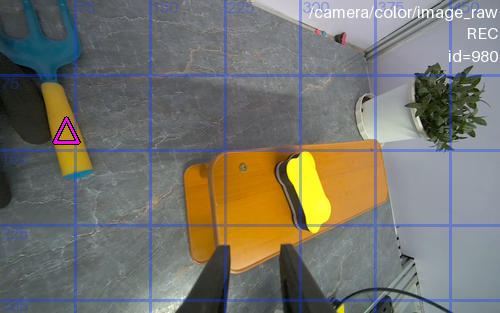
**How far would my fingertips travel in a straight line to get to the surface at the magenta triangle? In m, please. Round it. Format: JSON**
{"result_m": 0.24}

